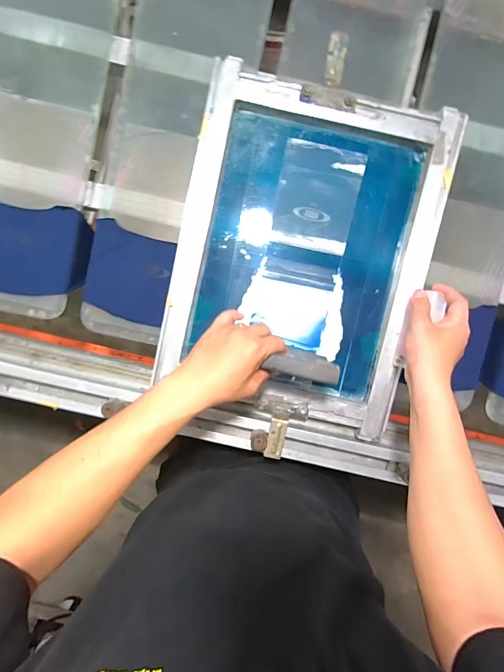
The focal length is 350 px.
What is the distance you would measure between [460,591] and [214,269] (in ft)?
1.587

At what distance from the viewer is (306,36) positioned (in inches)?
21.03

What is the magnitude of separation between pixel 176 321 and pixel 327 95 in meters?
0.397

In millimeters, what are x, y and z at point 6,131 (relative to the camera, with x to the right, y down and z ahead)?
(-383, -319, 544)

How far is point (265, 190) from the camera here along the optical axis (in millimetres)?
540

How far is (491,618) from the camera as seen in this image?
11.77 inches

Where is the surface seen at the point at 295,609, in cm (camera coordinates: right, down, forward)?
(3.1, 19.3, 24.7)

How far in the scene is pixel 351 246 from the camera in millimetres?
549

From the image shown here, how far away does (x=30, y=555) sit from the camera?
0.281 metres

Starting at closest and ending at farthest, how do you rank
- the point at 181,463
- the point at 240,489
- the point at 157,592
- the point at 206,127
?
the point at 157,592 < the point at 240,489 < the point at 206,127 < the point at 181,463

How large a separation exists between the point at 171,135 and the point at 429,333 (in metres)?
0.480

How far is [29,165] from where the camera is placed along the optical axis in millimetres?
552

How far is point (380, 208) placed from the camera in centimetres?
54.5

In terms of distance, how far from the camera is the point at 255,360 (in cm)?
39.4

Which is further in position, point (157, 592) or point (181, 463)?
point (181, 463)

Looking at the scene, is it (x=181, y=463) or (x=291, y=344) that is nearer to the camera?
(x=291, y=344)

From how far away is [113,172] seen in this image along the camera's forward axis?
0.547 metres

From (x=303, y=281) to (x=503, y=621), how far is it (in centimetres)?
43.6

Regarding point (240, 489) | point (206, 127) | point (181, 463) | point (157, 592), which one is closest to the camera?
point (157, 592)

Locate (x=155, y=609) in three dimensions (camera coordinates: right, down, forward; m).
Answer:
(-0.067, 0.190, 0.243)

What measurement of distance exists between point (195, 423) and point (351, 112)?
0.531 meters

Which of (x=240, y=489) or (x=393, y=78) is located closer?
(x=240, y=489)

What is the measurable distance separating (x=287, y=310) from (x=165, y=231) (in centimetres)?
23.1
